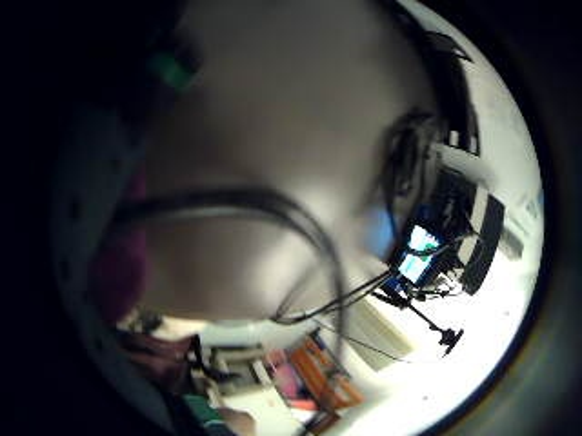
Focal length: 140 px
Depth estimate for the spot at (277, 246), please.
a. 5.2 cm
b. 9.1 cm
b. 9.1 cm
